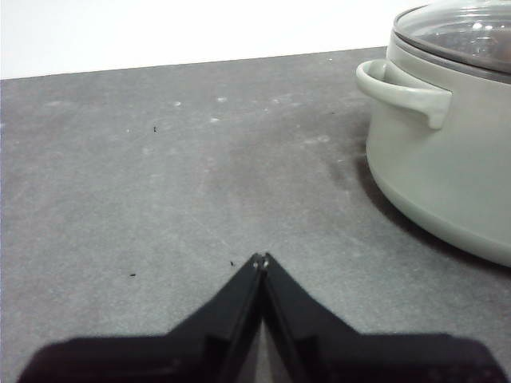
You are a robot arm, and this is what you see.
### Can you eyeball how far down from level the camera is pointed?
36°

